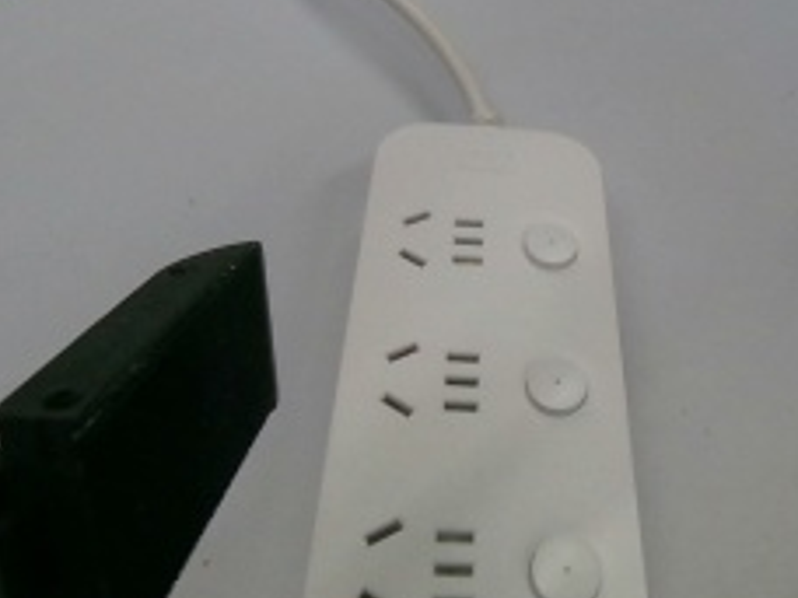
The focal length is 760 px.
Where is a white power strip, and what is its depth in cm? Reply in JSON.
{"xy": [477, 554], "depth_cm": 15.2}
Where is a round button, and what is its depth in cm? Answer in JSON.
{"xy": [554, 379], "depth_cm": 17.8}
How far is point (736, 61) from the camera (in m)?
0.324
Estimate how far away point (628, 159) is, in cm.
27.7
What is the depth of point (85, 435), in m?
0.062
